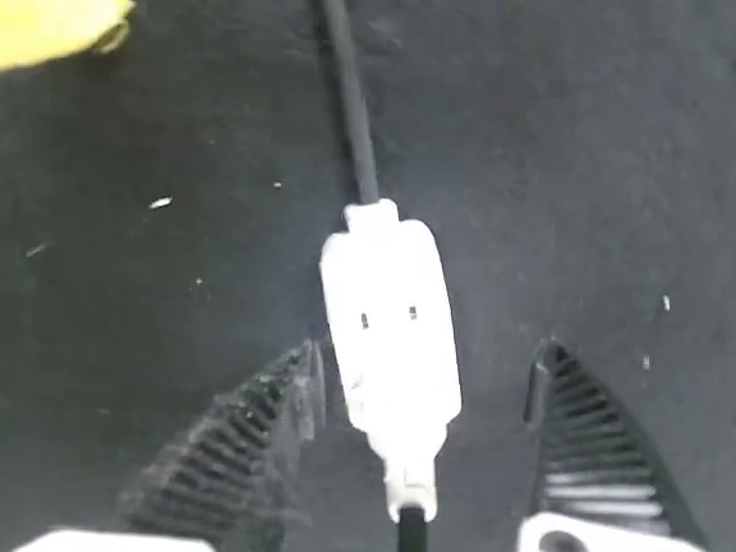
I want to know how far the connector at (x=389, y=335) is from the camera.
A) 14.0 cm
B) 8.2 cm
A) 14.0 cm
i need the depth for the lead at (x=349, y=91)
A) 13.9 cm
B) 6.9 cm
A) 13.9 cm
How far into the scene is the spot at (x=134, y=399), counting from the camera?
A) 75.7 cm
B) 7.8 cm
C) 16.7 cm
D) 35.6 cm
C) 16.7 cm
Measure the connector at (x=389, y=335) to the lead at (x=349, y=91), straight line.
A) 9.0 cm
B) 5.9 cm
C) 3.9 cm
B) 5.9 cm
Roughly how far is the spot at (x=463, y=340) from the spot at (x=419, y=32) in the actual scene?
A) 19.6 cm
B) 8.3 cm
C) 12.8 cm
B) 8.3 cm
